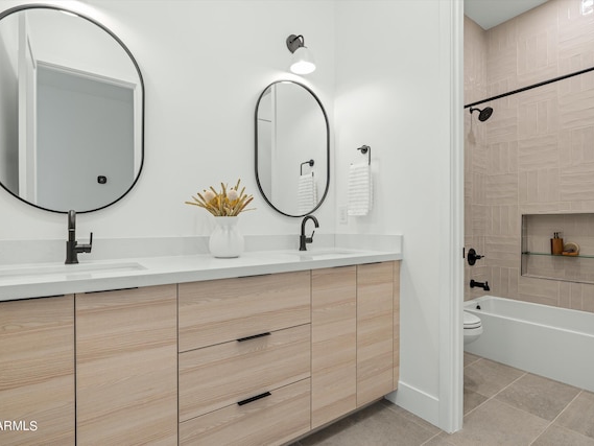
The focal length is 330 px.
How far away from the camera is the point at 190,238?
1731 millimetres

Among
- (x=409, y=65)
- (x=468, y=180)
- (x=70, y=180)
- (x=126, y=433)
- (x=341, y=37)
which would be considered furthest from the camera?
(x=468, y=180)

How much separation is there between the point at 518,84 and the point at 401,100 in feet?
6.14

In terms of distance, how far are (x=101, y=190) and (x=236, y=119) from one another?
0.82m

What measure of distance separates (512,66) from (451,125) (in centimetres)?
206

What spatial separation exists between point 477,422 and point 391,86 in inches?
73.4

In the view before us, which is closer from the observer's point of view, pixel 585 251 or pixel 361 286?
pixel 361 286

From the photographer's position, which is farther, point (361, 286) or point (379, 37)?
point (379, 37)

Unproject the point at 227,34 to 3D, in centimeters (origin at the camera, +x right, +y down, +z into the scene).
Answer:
(-40, -108, 187)

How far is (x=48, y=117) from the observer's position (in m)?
1.41

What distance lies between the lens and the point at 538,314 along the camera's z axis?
8.94ft

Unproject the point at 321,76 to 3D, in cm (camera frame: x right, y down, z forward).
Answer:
(17, -103, 228)

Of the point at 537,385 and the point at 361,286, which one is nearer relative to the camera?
the point at 361,286

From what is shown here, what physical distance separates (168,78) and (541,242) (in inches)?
123

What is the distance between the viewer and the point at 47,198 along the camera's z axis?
55.1 inches

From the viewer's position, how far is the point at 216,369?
1199 mm

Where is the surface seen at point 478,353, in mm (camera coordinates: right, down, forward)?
(1406, 1010, 2522)

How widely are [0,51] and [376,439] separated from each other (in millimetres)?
2347

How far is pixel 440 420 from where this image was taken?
1.63 m

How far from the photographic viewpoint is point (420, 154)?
1.75 meters

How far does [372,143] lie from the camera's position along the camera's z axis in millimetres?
2024

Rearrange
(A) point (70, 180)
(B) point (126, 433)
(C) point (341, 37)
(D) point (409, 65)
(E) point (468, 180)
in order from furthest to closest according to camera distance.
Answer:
(E) point (468, 180)
(C) point (341, 37)
(D) point (409, 65)
(A) point (70, 180)
(B) point (126, 433)

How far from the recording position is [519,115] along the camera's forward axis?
2.91 metres
